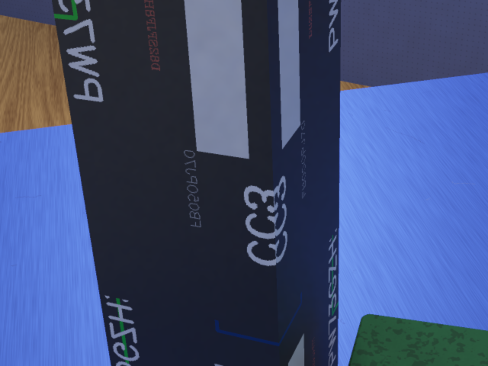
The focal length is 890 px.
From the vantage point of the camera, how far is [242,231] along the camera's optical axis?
276mm

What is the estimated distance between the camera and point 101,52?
0.862 feet

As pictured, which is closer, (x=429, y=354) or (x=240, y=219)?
(x=240, y=219)

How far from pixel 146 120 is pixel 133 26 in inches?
1.18

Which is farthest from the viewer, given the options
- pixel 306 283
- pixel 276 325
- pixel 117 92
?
pixel 306 283

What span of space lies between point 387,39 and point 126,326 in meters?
2.319

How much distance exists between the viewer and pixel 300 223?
29.7 cm

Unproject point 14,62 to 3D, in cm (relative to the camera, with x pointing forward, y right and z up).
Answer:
(294.7, -76.0, 40.1)

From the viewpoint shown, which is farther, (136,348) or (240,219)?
(136,348)

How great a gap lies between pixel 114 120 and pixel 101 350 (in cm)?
16.0

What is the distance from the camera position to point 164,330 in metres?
0.312

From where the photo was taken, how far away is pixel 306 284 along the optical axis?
315mm

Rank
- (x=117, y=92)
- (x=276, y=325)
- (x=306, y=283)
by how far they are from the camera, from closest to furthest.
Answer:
(x=117, y=92) < (x=276, y=325) < (x=306, y=283)

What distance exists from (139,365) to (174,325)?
0.028m

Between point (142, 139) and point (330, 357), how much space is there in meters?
0.144

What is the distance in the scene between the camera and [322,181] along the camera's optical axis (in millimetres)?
314

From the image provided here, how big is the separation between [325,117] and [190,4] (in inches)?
3.16

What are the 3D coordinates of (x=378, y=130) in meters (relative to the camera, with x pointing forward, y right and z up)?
(0.573, 0.087, 0.034)

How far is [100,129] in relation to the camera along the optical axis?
0.278 metres

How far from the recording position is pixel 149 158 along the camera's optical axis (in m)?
0.276

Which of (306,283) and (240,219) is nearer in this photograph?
(240,219)

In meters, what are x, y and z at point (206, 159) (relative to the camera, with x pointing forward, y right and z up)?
(0.268, -0.011, 0.007)

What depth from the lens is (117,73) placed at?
265 millimetres
